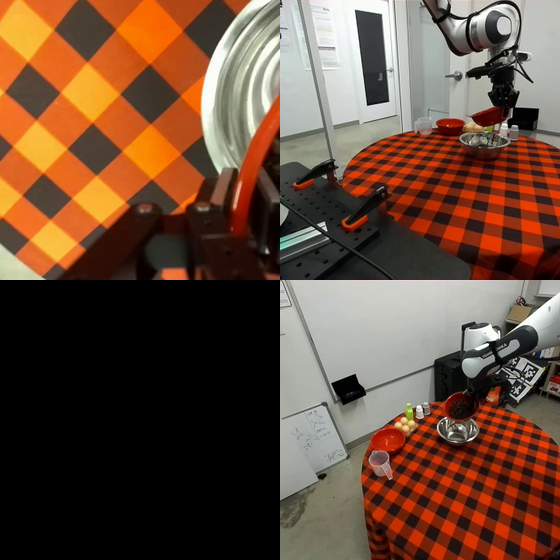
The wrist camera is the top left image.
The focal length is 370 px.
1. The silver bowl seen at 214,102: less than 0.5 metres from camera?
Yes.
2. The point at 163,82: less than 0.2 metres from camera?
No.
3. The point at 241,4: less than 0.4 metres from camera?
Yes.
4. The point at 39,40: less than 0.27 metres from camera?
No.
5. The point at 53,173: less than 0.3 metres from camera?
No.
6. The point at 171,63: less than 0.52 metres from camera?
Yes.
